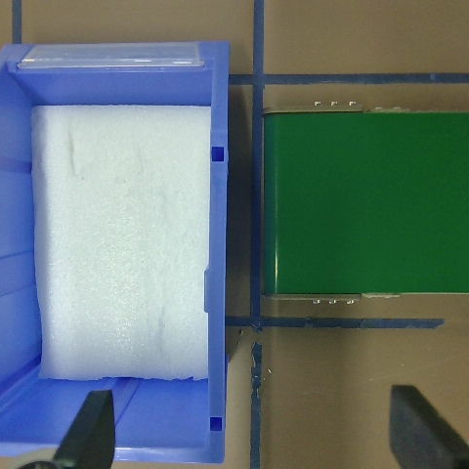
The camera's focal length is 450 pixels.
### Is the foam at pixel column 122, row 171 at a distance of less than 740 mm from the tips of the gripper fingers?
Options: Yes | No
Yes

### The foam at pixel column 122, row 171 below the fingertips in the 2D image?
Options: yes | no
no

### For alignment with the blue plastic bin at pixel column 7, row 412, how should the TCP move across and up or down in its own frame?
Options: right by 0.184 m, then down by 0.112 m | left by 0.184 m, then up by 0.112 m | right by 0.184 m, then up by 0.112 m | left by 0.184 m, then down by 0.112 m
left by 0.184 m, then down by 0.112 m

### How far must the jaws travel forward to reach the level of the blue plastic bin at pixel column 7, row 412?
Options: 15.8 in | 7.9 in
7.9 in

